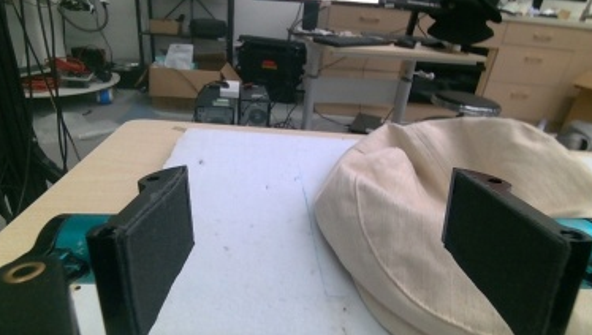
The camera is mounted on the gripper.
- I want to know how far the point at (239,3) is from the camera. Reply in plain English.
- Roughly 290.0 centimeters.
- is the point at (24,188) nearer to camera compared to the point at (523,277)
- No.
- Report the point-to-point distance between the point at (266,231) and the point at (523,277). Reply in plain English.
- It comes to 18.9 centimeters.
